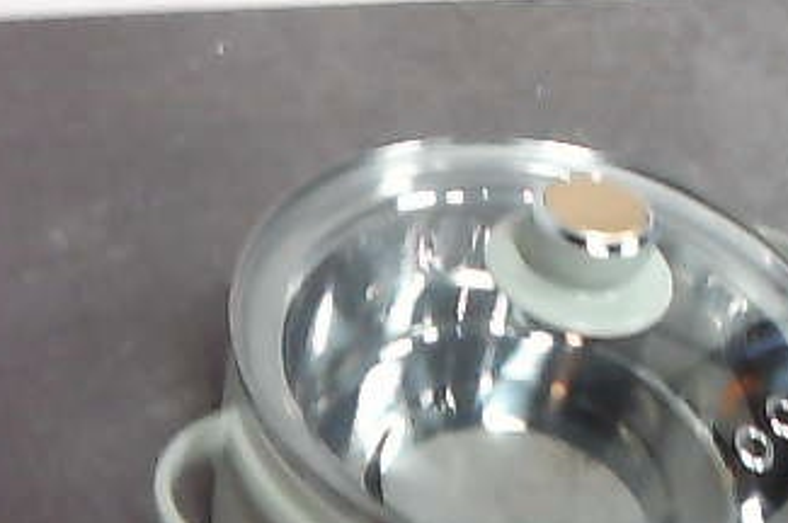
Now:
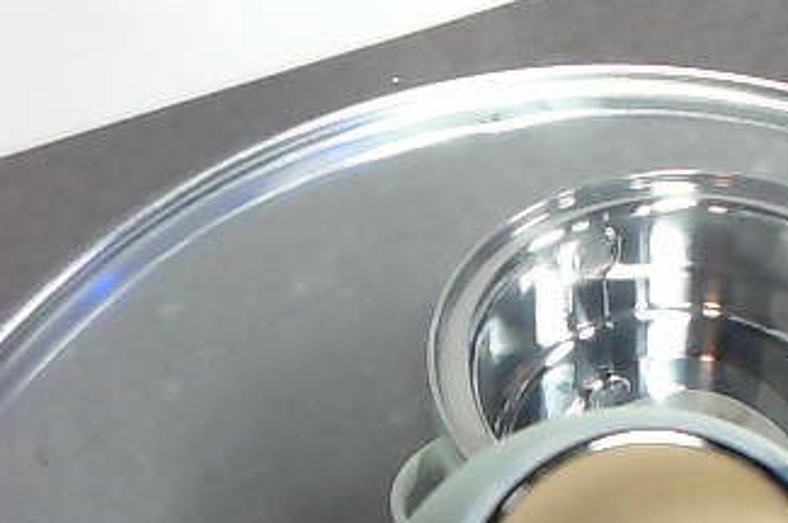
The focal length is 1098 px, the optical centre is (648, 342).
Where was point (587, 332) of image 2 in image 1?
[431, 334]
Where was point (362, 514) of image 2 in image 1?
[92, 514]
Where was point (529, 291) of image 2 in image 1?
[370, 264]
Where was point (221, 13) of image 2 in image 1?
out of view
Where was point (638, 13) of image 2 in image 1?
[504, 43]
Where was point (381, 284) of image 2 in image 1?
[166, 254]
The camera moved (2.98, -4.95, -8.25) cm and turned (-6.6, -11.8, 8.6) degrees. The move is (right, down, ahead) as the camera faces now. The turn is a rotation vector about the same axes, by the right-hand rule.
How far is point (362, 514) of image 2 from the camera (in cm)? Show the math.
In image 1: (92, 514)
Lens distortion: small
With the camera's turn undone = (92, 514) rotated by (6.6, 11.8, -8.6) degrees = (377, 436)
Shift in y = 436 - 514 = -78 px
Pixels from centre = 436 - 342 = 94 px
Depth = (focal length · move down - pixels from centre · move ahead) / shift = (1098 · (-4.95) - 94 · (-8.25)) / (-78) = (-5435.1 - (-775.5)) / (-78) = -4659.6 / (-78) = 59.7 cm
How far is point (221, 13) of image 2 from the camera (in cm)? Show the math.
In image 1: out of view, so can't triangulate
Depth by eye ≈ 79.8 cm
